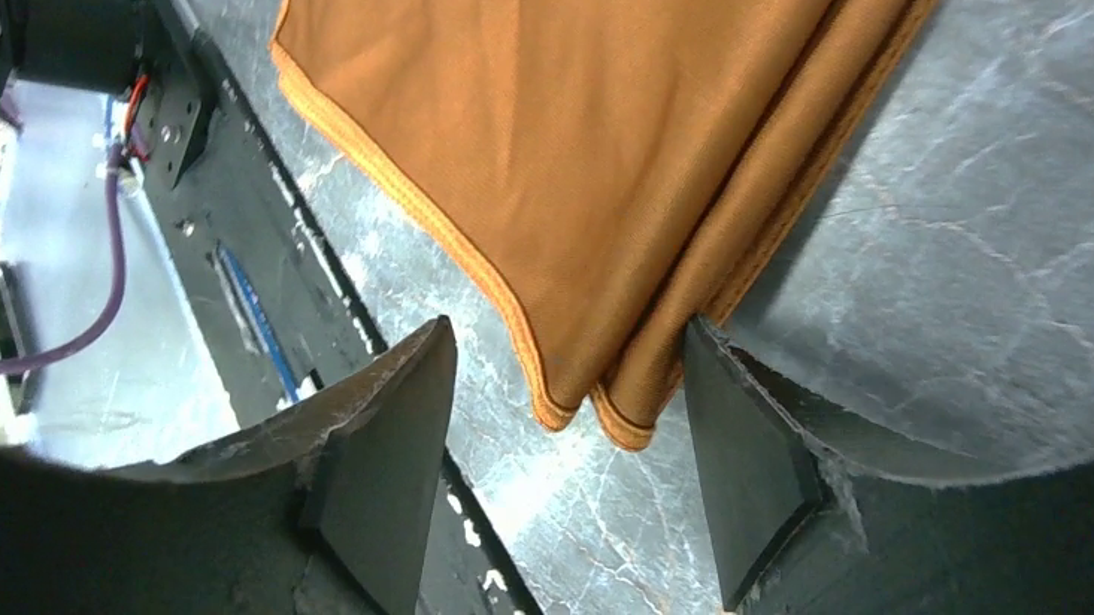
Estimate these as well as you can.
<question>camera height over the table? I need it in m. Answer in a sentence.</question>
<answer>The camera is 0.147 metres above the table.</answer>
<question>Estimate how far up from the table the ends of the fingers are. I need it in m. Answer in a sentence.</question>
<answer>The tool tip's height over the table is 0.032 metres.</answer>
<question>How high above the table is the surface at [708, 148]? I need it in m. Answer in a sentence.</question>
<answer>Measured up from the table, the surface at [708, 148] is at 0.016 metres.</answer>
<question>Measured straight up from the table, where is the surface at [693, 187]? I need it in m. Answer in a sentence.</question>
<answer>Relative to the table, the height of the surface at [693, 187] is 0.016 metres.</answer>
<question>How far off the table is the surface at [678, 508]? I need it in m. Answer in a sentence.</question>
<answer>Measured up from the table, the surface at [678, 508] is at 0.000 metres.</answer>
